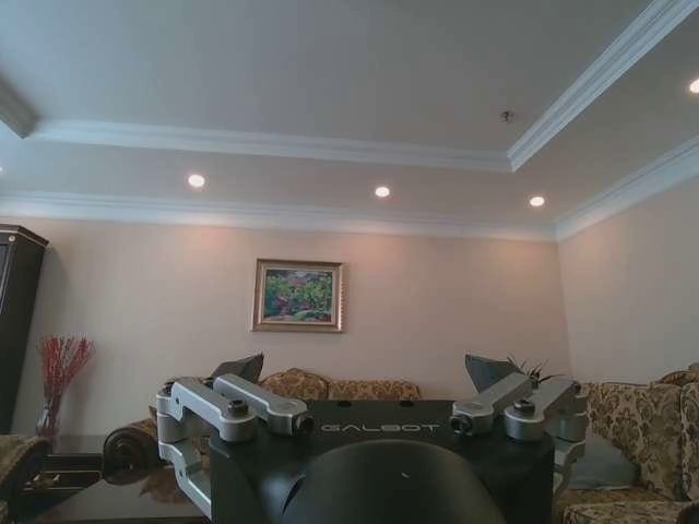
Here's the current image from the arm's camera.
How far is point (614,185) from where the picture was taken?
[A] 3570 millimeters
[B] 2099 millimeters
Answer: A
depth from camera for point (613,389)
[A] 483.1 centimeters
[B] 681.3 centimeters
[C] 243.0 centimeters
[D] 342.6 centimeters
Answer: C
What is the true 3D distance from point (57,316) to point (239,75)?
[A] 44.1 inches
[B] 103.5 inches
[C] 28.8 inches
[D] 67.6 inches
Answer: B
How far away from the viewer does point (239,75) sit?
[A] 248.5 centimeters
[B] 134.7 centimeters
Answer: A
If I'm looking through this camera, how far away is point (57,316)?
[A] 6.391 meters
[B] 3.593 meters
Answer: B
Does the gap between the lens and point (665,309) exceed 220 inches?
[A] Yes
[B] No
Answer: B
